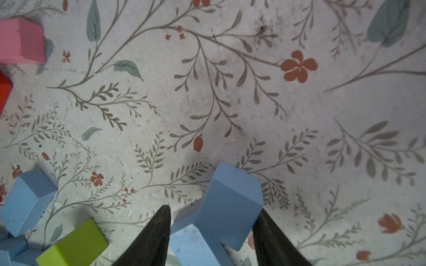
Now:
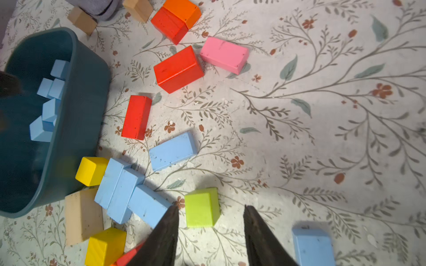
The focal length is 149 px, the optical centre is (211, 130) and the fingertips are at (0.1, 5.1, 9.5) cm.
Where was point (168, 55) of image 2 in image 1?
out of view
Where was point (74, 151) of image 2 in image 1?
out of view
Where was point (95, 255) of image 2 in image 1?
out of view
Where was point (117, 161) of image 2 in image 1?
out of view
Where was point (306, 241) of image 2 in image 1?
[178, 237]
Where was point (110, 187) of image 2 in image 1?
out of view
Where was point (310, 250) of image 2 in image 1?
[183, 246]
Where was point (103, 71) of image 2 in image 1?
out of view
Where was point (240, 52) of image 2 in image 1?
[14, 29]
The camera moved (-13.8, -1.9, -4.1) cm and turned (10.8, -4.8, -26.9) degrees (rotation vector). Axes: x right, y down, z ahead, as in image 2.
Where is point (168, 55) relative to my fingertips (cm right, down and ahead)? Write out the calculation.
Same point in image 1: out of view, so can't triangulate
Depth ≈ 24.0 cm
Right of the camera ≈ -6.9 cm
Down from the camera ≈ -11.3 cm
Offset = (right, down, depth) − fingertips = (-6.9, -11.3, 24.0) − (0.1, 5.1, 9.5) = (-7.0, -16.4, 14.5) cm
If I closed now, would that point be between the fingertips? no
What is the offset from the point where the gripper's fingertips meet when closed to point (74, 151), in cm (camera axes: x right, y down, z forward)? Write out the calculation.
Same point in image 1: out of view, so can't triangulate
Depth ≈ 20.5 cm
Right of the camera ≈ -18.8 cm
Down from the camera ≈ 2.7 cm
Offset = (right, down, depth) − fingertips = (-18.8, 2.7, 20.5) − (0.1, 5.1, 9.5) = (-18.9, -2.4, 11.0) cm
If I closed now, would that point be between the fingertips? no
